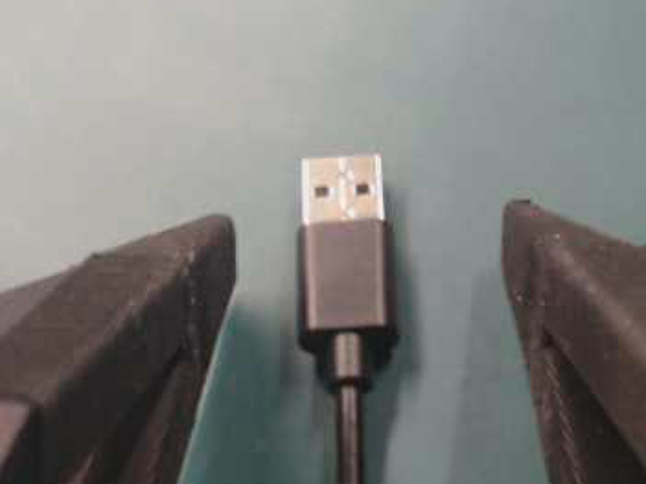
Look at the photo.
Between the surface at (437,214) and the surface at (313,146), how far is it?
About 2.0 centimeters
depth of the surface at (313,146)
About 16.4 centimeters
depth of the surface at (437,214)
About 16.8 centimeters
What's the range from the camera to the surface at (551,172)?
About 15.7 centimeters
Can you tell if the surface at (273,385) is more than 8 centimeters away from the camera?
Yes
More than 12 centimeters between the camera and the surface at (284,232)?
Yes
